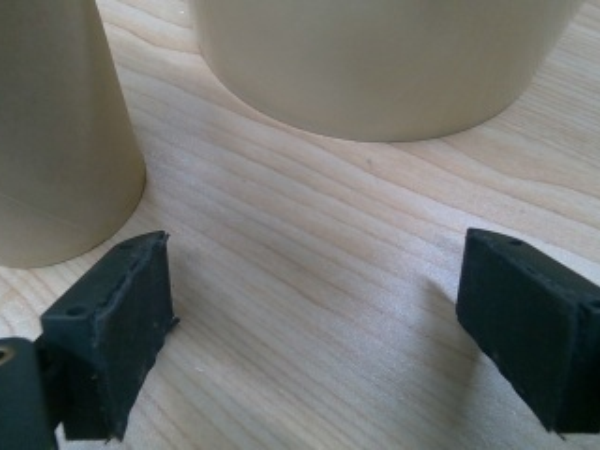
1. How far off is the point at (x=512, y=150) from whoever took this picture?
5 inches, roughly.
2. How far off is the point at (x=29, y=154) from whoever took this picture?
3 inches, roughly.
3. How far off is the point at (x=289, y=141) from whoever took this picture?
5 inches, roughly.
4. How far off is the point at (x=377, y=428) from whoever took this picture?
4 inches, roughly.
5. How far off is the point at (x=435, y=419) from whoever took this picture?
4 inches, roughly.
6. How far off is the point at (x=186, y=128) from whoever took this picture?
5 inches, roughly.
